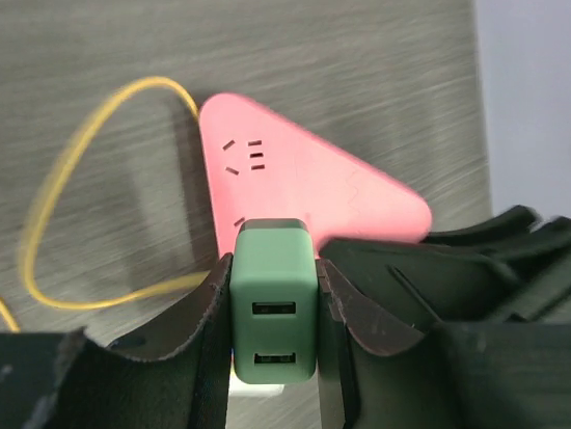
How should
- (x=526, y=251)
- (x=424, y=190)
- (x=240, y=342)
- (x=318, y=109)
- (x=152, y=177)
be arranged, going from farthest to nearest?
(x=424, y=190) → (x=318, y=109) → (x=152, y=177) → (x=526, y=251) → (x=240, y=342)

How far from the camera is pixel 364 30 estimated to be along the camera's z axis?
0.299m

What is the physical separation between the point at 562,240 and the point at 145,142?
8.19 inches

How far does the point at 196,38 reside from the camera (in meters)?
0.230

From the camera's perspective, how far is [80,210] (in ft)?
0.677

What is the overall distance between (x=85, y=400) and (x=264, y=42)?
0.247 meters

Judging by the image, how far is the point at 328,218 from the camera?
209 millimetres

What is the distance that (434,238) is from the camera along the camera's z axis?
0.229 metres

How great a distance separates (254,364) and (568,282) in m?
0.141

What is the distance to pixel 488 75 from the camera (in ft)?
1.276

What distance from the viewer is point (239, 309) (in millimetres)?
118

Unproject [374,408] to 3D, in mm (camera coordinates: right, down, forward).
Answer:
(14, 30, 62)

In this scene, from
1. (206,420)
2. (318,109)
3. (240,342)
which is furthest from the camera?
(318,109)

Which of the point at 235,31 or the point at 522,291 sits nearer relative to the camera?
the point at 522,291

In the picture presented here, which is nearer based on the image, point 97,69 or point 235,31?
point 97,69

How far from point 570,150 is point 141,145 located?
390 mm

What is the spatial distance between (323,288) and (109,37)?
0.173 m

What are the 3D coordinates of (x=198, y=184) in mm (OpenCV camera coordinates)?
(-51, -18, 240)

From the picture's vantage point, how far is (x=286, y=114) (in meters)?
0.268

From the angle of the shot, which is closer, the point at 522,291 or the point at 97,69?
the point at 522,291

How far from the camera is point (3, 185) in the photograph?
0.614ft

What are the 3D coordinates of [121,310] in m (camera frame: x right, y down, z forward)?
(-0.090, 0.053, 0.223)

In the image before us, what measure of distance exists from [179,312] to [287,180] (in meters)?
0.126
